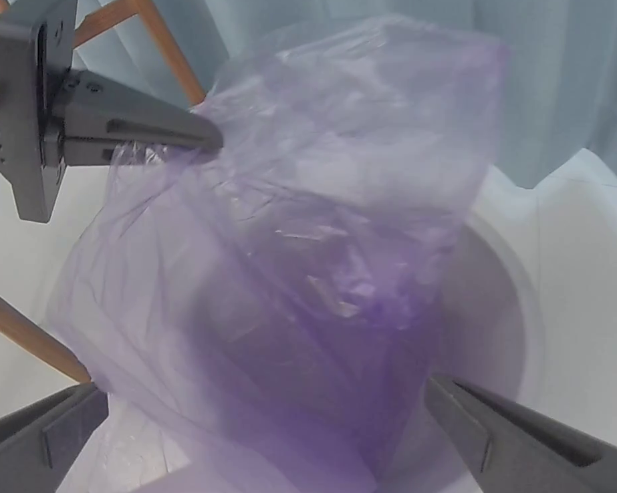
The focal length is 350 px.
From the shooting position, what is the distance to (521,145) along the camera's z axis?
445mm

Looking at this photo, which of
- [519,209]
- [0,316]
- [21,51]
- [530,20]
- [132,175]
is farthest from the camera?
[519,209]

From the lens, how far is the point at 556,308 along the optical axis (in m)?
0.385

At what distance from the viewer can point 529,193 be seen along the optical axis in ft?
1.562

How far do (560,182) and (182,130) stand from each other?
0.559 metres

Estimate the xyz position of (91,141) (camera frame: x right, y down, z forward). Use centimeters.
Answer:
(-9.2, -4.4, 12.5)

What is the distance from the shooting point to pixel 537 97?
0.373m

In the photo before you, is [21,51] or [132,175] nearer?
[21,51]

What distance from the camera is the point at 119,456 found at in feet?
1.270

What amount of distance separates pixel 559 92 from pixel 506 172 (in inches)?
6.66

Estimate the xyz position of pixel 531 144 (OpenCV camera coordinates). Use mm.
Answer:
(316, -136, 429)

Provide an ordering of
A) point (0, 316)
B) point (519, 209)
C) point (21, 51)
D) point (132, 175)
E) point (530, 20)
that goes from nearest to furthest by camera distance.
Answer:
point (21, 51), point (132, 175), point (0, 316), point (530, 20), point (519, 209)

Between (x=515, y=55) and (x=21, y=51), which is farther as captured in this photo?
(x=515, y=55)

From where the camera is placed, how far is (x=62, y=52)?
0.102 m

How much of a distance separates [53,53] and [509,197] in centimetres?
55.8

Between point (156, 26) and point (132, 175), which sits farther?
point (156, 26)

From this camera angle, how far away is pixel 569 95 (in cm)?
32.9

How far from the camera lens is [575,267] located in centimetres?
39.9

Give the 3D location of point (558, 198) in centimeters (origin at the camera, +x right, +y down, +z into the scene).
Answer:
(37.7, -6.5, 45.7)

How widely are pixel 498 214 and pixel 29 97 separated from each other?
1.777ft

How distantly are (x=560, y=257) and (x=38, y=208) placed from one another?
0.546 metres

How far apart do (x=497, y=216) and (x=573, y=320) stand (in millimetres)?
178

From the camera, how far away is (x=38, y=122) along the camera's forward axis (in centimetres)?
9.8
